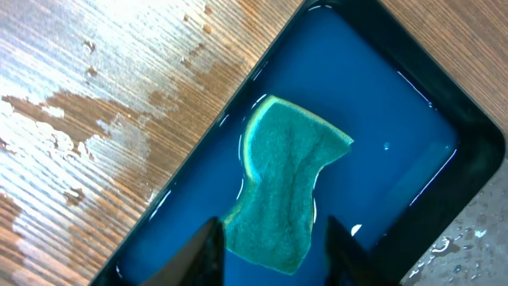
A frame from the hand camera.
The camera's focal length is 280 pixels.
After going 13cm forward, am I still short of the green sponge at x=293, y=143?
no
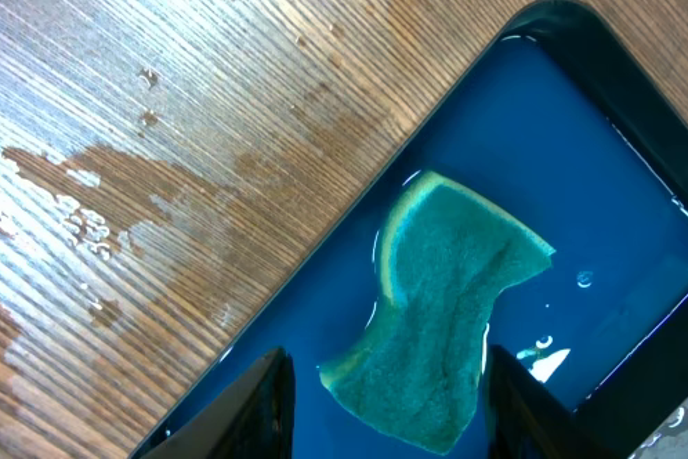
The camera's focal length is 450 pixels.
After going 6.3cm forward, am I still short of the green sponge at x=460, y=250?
yes
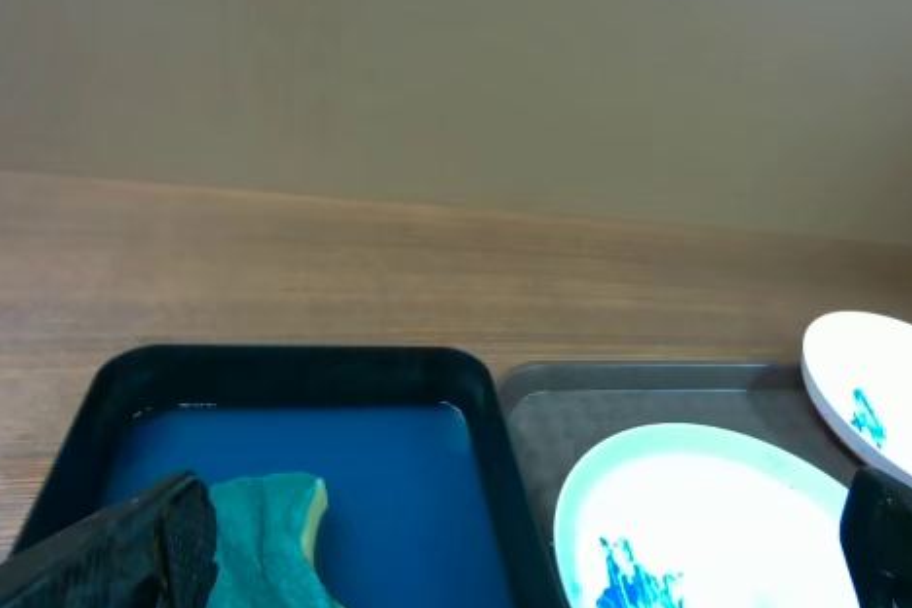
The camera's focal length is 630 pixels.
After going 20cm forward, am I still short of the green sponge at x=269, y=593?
no
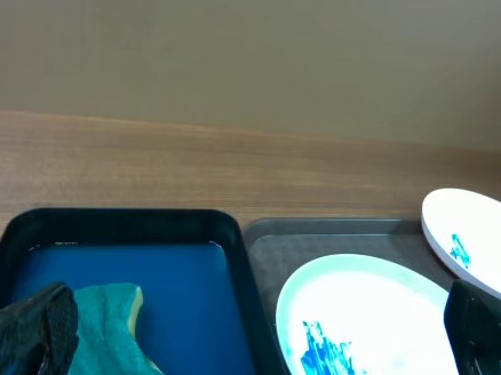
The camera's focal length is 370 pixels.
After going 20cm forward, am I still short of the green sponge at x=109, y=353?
no
